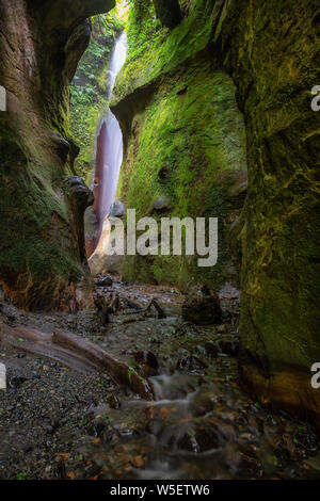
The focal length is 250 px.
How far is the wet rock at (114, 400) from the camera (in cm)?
213.6
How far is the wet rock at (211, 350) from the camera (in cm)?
313.5
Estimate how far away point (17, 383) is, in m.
2.117
